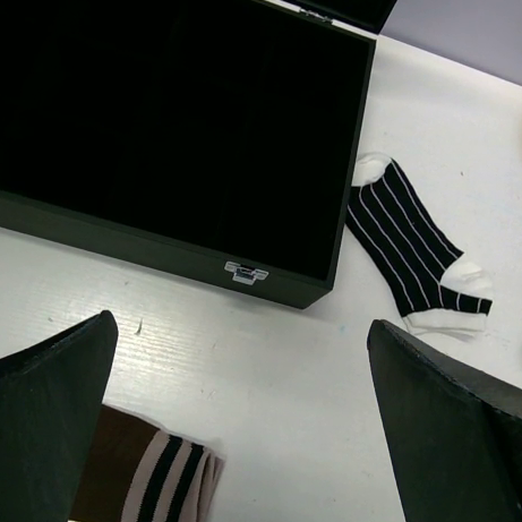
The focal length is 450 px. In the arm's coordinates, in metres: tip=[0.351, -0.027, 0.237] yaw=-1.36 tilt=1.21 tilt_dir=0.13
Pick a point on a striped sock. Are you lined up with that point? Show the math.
Striped sock: at (390, 221)
Spot straight below the gripper: (192, 381)
Error right in the image ≈ 0.179 m
Error up in the image ≈ 0.156 m
Image right, in the arm's axes = (cos(yaw), sin(yaw)) = (cos(-1.36), sin(-1.36)) = (0.209, -0.978)
Image up, in the arm's axes = (-sin(yaw), cos(yaw)) = (0.978, 0.209)
Move = error right × image right + error up × image up = 0.179 × (0.209, -0.978) + 0.156 × (0.978, 0.209) = (0.190, -0.142) m
Goal = tip + move = (0.351, -0.027) + (0.190, -0.142) = (0.541, -0.169) m
Distance to move = √(0.190² + (-0.142)²) = 0.237 m
Lined up (within 0.02 m)? 0.237 ≥ 0.02, so no
